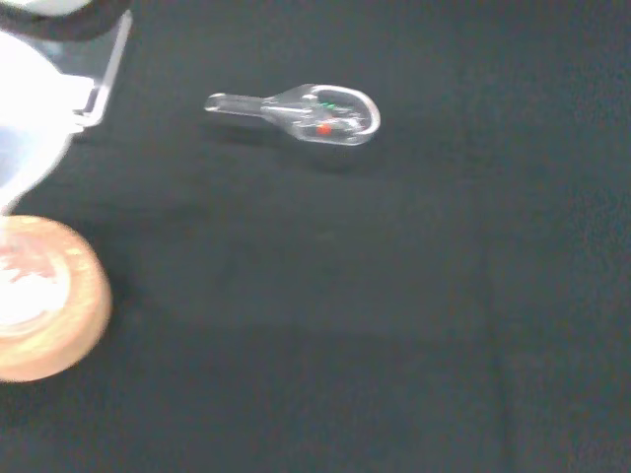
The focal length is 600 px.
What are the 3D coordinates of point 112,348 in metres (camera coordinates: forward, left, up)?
(0.316, 0.107, -0.058)

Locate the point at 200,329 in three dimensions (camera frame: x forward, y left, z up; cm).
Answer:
(32.8, 6.4, -5.0)

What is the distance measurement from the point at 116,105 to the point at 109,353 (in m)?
0.158

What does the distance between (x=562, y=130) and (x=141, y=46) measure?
0.296 meters

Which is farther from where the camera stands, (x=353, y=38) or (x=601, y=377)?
(x=353, y=38)

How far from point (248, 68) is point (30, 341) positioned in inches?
8.83

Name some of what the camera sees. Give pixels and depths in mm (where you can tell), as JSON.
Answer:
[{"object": "cork ring", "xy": [45, 315]}, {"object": "scoop", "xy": [311, 112], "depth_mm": 381}]

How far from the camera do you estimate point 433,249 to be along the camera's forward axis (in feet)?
1.223

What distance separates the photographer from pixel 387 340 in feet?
1.124

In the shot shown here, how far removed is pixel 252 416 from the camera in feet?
1.027

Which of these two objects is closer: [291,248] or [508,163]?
[291,248]

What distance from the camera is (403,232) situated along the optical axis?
1.229 feet

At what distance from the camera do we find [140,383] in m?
0.311

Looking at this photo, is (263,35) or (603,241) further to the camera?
(263,35)

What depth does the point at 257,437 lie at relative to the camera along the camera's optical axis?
1.014 ft

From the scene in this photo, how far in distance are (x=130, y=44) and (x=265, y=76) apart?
0.298ft

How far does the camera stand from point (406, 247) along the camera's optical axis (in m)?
0.370

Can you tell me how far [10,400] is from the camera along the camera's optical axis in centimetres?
29.8
